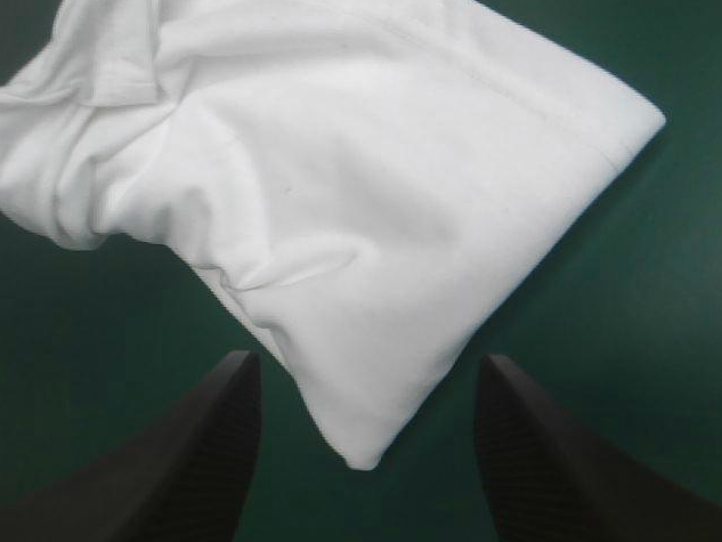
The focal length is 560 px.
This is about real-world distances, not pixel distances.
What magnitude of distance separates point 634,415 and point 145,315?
0.245 meters

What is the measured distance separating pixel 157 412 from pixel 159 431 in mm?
229

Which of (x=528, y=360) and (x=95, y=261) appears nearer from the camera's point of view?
(x=528, y=360)

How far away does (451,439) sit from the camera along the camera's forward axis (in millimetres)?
205

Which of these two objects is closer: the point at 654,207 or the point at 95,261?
the point at 654,207

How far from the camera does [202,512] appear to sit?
87mm

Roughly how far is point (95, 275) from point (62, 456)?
0.354 feet

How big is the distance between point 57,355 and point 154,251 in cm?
10.6

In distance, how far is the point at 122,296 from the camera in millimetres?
327

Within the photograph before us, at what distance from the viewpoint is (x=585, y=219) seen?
18.7 cm

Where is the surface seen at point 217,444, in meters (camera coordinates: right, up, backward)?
(-0.023, -0.028, -0.093)

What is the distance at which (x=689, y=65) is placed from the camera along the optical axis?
175 millimetres

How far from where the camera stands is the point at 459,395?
205 millimetres

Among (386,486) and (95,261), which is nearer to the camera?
(386,486)

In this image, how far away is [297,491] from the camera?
0.785ft

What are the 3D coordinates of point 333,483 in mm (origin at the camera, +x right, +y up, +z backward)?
(-11, -84, -229)

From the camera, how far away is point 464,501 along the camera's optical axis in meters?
0.200
